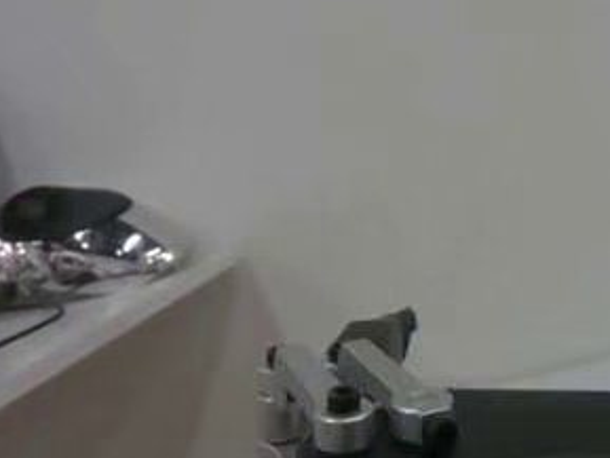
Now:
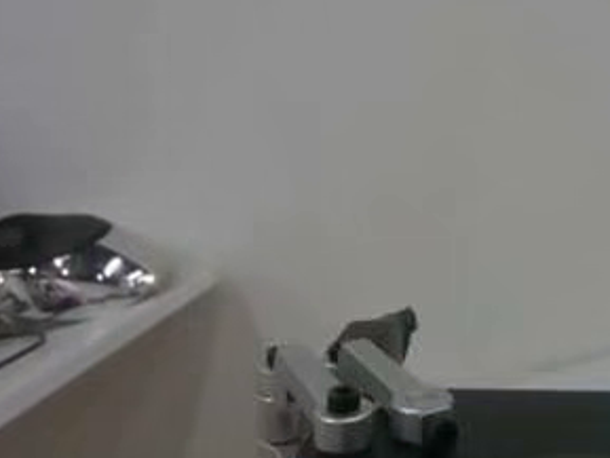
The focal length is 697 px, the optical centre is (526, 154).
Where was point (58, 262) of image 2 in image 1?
[78, 236]
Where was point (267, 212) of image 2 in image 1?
[286, 195]
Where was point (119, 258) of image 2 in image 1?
[139, 234]
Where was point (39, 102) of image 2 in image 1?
[64, 76]
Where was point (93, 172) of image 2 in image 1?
[116, 147]
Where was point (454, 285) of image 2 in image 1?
[470, 277]
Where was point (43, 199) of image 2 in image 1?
[65, 172]
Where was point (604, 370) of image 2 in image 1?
out of view
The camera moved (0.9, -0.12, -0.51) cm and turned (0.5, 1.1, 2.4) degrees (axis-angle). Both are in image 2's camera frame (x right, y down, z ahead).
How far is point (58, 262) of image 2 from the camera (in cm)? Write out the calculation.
In image 1: (78, 236)
Lens distortion: too large to triangulate
Depth ~ 66.3 cm
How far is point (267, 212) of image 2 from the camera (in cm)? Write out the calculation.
In image 1: (286, 195)
Lens distortion: small
Corrected for the turn = (286, 195) rotated by (-0.5, -1.1, -2.4) degrees = (273, 212)
Disparity in x = 273 - 267 = 6 px, too small to triangulate
Depth ~ 73.0 cm
